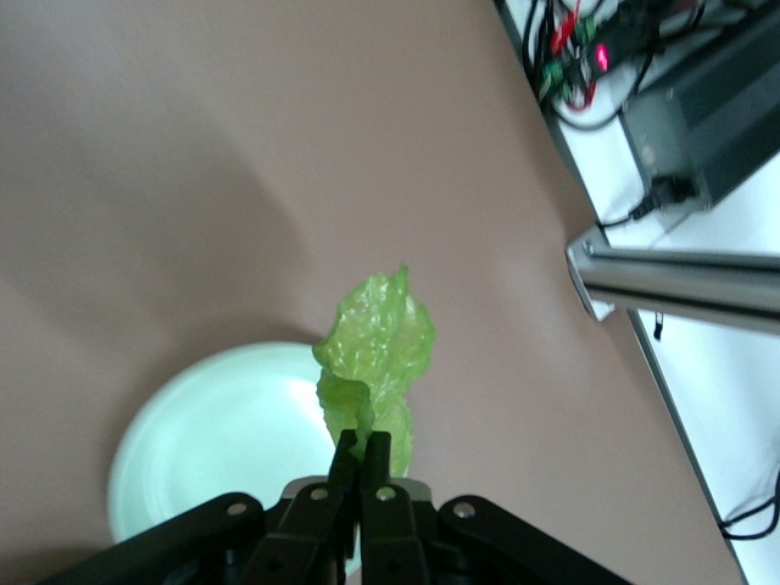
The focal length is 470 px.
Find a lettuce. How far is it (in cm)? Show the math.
Location: (375, 354)
Opposite edges: (314, 353), (421, 375)
Apparent size = sqrt((421 - 314)**2 + (375 - 353)**2) = 109 px
Actual size ~ 4.1 cm
Distance = focal length * actual size / apparent size = 470 * 4.1 / 109 = 17.7 cm
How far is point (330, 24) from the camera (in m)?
0.32
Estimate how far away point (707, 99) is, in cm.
37.1
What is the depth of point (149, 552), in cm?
9.5
